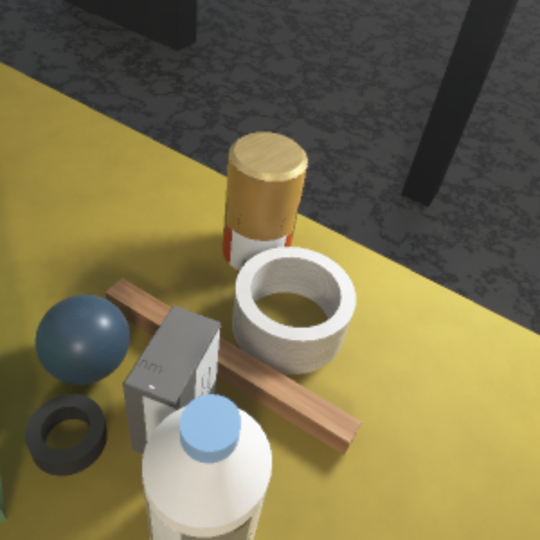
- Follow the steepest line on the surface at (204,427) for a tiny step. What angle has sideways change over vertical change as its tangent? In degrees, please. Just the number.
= 90
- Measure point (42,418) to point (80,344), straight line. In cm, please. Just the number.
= 6
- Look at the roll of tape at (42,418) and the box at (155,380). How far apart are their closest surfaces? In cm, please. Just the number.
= 2
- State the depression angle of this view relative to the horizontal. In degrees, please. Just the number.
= 47
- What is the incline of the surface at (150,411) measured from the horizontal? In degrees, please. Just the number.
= 90
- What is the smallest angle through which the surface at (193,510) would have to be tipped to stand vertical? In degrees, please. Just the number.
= 38
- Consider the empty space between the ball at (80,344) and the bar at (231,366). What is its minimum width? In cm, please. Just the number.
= 2
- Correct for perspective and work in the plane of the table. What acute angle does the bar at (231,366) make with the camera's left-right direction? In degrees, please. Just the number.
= 32
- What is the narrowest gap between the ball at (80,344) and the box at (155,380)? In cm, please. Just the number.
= 3
